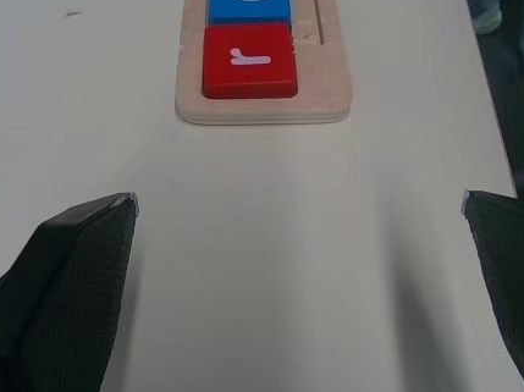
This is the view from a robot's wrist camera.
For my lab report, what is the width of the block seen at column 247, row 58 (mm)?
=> 31
